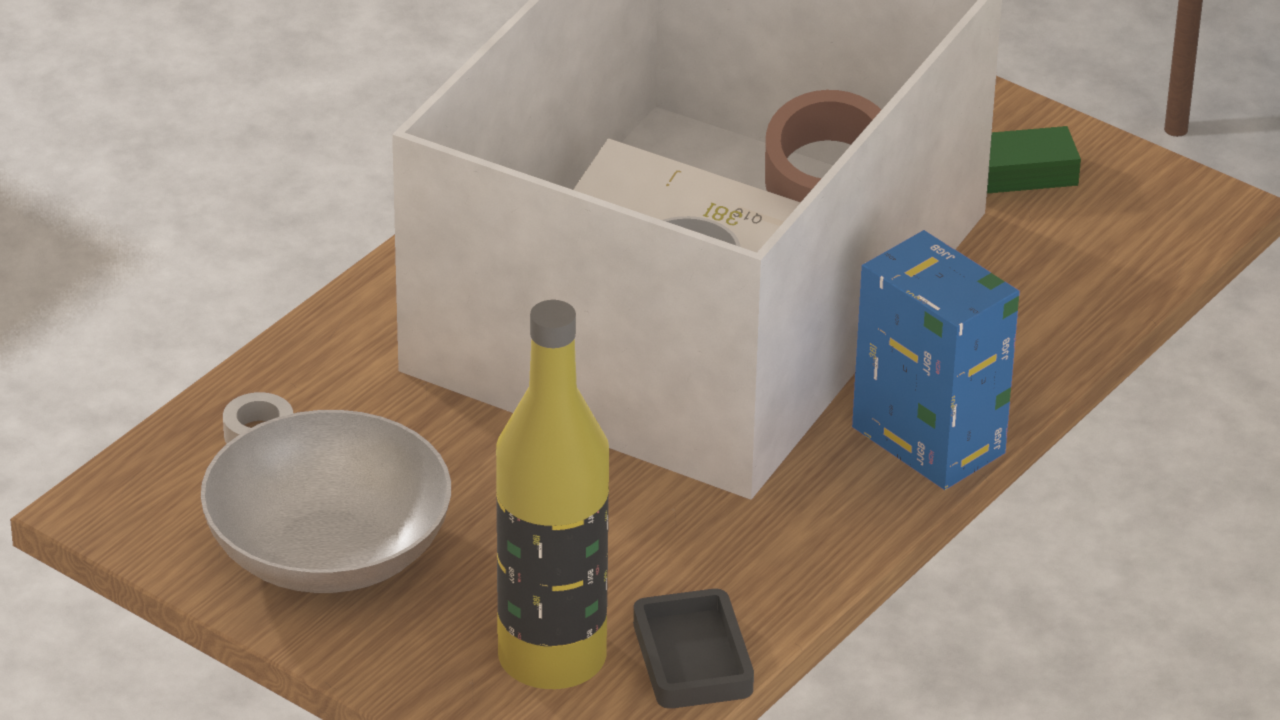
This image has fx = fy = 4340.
camera-to-bottle seen at (552,518) distance: 2.90 metres
the point at (586,579) depth estimate: 2.95 metres
depth reading for the box seen at (934,358): 3.11 metres
est. distance the point at (650,151) to the box seen at (934,358): 0.46 metres
the tray seen at (693,648) distance from lens: 3.03 metres
the bowl seen at (326,499) depth from viewpoint: 3.15 metres
the point at (734,650) depth estimate: 3.02 metres
